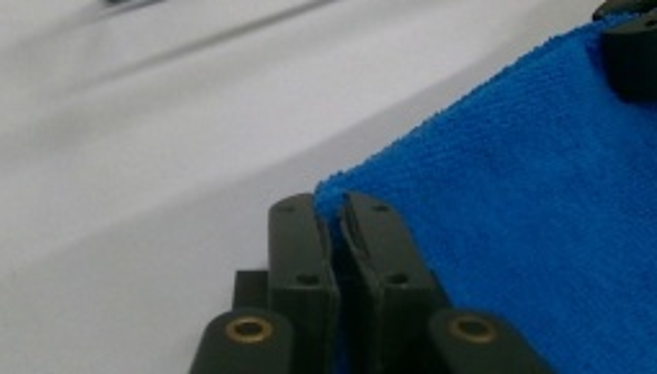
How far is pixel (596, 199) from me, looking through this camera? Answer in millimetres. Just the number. 144
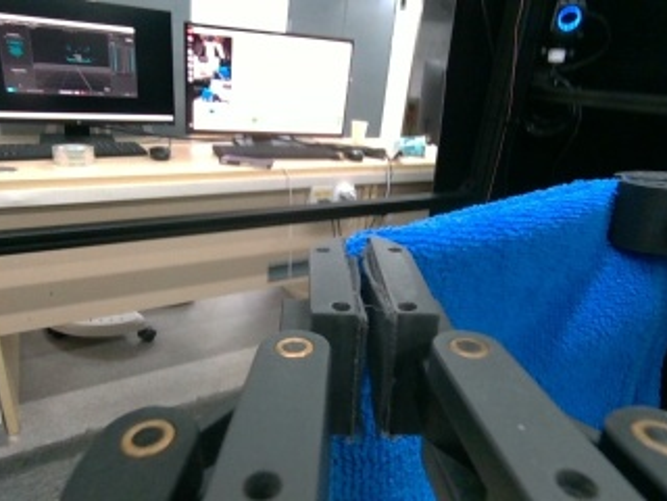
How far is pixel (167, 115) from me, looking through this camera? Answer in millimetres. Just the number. 1526
